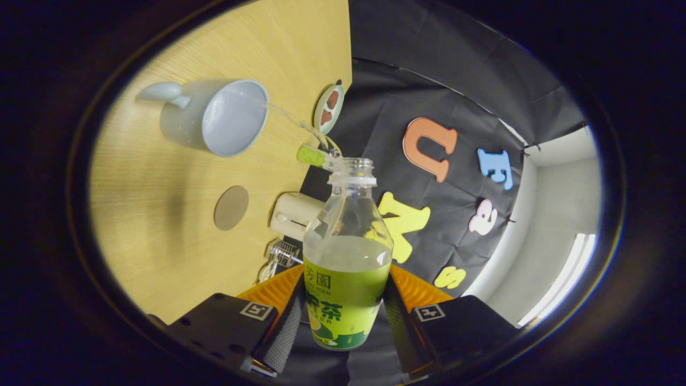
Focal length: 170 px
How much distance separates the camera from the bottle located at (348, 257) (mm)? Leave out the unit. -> 92
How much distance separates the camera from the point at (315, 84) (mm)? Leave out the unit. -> 456
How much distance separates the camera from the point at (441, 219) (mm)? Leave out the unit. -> 820
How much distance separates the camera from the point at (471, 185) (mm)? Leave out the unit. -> 791
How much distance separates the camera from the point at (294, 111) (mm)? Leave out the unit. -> 437
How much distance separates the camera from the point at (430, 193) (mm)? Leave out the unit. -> 801
